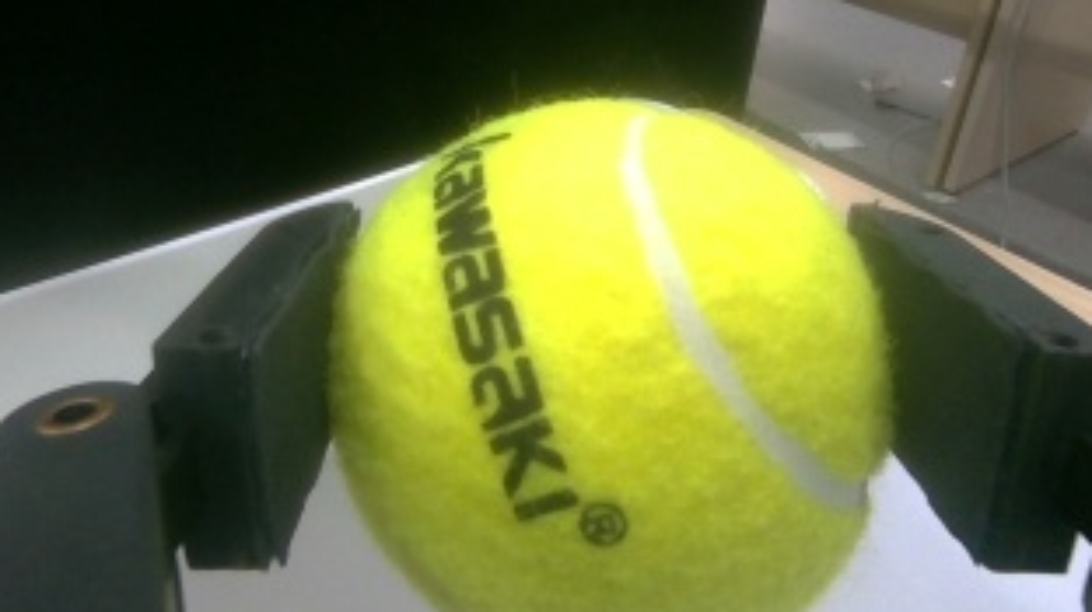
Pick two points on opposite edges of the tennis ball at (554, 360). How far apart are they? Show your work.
Physical size ≈ 5.8 cm
Opposite edges: (334, 360), (883, 360)
Size in the image = 883 − 334 = 549 px
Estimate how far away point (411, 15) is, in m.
1.11
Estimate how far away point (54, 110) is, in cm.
86.8
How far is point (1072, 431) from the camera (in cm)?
6.7
